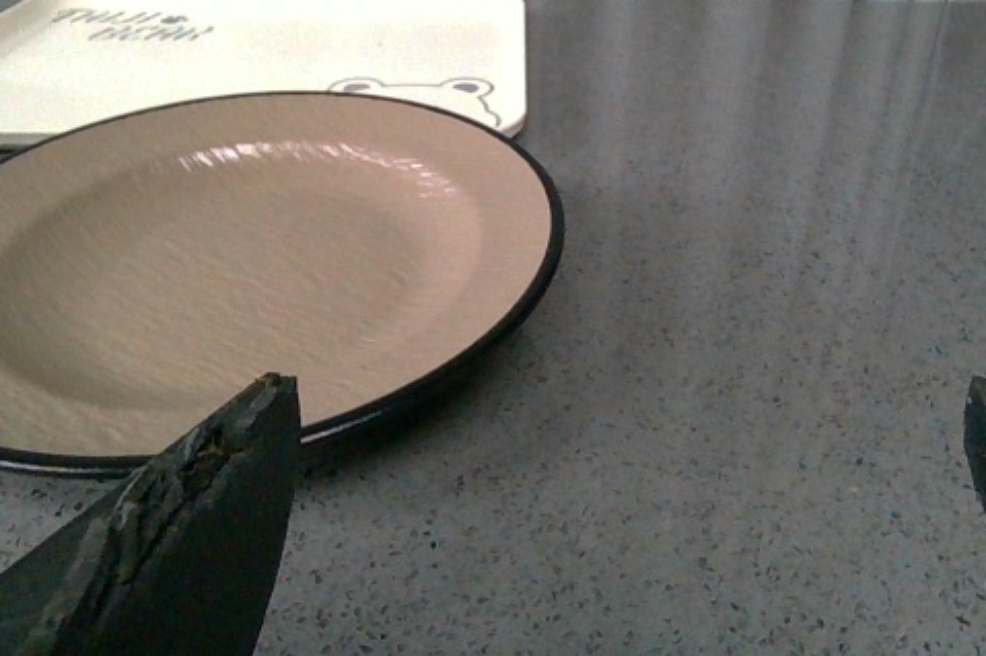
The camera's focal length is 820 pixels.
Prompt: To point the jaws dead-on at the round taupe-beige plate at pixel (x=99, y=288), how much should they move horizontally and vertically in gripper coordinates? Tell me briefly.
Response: Go 0.171 m left and 0.101 m down.

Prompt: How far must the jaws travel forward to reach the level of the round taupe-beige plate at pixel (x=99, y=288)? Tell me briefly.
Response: Approx. 0.166 m.

